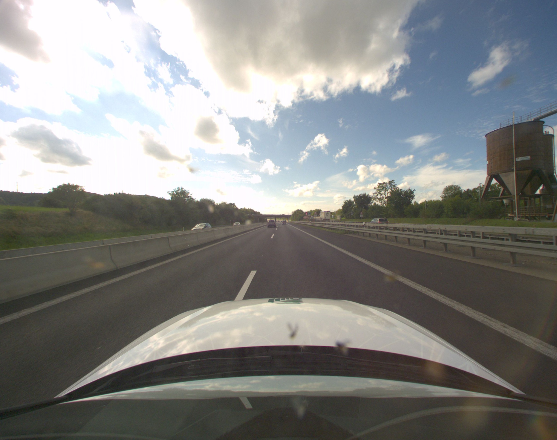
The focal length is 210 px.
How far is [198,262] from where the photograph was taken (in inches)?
313

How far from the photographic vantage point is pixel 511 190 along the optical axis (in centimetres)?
3243

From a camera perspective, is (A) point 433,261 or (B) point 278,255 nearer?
(A) point 433,261

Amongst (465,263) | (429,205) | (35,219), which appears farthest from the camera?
(429,205)

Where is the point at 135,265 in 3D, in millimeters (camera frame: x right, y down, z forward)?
(-5193, 1640, 7382)

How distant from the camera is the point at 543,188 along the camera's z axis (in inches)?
1331

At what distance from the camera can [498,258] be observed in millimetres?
7848

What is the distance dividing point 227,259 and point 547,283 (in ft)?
29.1

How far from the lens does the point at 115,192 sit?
134 ft

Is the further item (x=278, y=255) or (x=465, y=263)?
(x=278, y=255)

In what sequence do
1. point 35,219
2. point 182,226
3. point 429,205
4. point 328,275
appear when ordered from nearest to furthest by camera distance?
1. point 328,275
2. point 35,219
3. point 429,205
4. point 182,226

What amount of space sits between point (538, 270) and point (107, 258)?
12876 mm

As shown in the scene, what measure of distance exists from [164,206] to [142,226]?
33.0 ft

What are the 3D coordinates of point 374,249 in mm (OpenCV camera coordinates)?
(4598, 1527, 10367)

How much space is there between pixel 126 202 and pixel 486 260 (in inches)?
1815

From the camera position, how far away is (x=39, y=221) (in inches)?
914

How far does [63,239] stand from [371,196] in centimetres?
6965

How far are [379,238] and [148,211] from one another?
41097 mm

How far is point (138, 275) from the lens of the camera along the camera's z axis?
6247mm

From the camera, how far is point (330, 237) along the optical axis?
702 inches

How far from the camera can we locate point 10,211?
69.2 ft

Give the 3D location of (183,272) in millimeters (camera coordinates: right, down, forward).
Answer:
(-2995, 1605, 6286)
